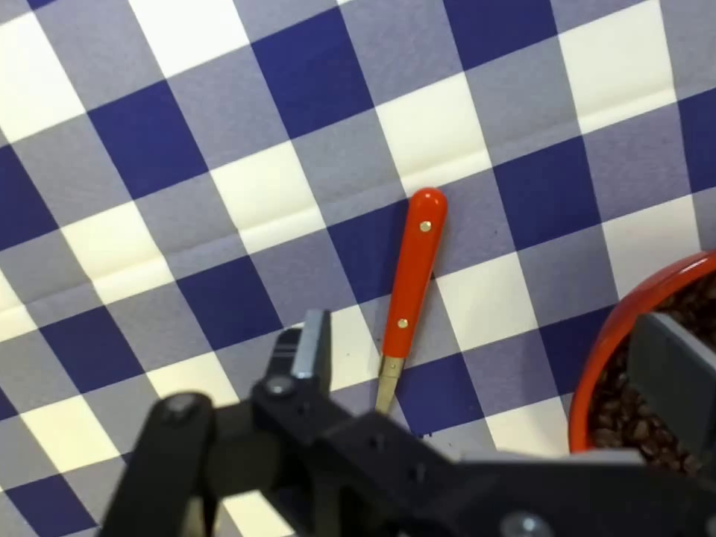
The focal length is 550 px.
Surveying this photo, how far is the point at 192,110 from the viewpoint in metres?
0.248

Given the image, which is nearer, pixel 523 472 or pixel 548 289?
pixel 523 472

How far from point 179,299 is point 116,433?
9.7 cm

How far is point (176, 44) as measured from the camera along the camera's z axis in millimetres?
239

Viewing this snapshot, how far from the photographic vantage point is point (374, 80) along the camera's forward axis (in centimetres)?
23.8

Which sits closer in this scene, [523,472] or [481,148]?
[523,472]

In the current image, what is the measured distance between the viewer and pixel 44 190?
0.876 ft

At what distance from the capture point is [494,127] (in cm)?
24.2

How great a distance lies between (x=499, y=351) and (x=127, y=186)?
7.91 inches

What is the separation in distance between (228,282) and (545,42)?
7.23 inches

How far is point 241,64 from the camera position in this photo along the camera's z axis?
0.786 ft

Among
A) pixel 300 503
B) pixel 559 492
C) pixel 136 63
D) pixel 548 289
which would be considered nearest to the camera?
pixel 559 492

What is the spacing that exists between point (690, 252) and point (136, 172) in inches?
10.44

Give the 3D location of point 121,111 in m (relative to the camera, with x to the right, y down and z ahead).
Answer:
(-0.107, -0.071, 0.251)

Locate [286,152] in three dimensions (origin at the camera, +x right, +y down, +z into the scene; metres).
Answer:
(-0.033, -0.053, 0.252)

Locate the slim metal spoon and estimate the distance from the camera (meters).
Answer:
(409,297), 0.261 meters

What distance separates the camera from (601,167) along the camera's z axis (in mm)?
245

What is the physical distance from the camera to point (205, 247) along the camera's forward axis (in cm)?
27.2
